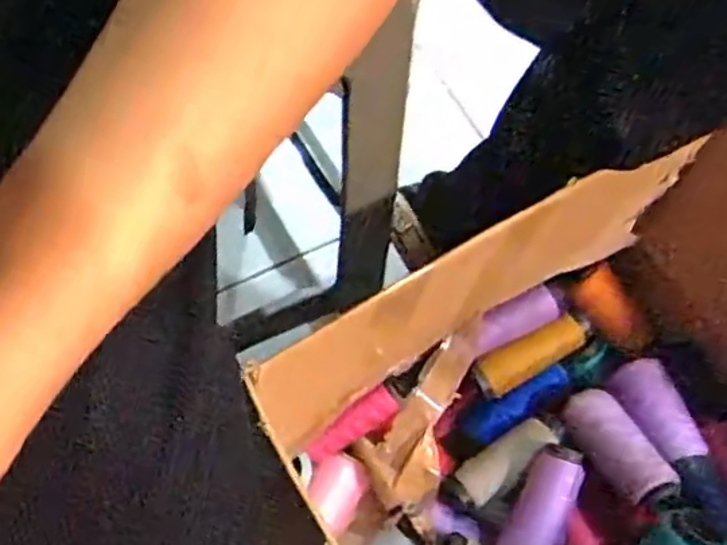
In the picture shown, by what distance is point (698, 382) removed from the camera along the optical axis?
78.4cm

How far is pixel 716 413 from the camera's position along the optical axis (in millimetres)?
753

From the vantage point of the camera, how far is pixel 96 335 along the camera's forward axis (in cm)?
17.8

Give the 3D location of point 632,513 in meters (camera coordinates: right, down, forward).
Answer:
(0.231, 0.219, 0.683)

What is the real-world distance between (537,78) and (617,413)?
0.314 meters

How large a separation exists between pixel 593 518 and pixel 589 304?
0.683 feet

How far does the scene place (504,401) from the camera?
0.755 m

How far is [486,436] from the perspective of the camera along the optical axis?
739mm

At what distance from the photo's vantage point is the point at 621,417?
2.342 feet

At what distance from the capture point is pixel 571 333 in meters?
0.768

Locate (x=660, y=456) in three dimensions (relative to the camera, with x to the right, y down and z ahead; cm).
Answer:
(24.6, 16.3, 66.7)

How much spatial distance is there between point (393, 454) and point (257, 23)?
1.784 ft

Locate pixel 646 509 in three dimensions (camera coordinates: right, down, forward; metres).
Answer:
(0.242, 0.214, 0.679)

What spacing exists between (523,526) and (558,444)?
82 mm

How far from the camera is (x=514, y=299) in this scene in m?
0.713

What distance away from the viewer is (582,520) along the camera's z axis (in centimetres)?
71.2
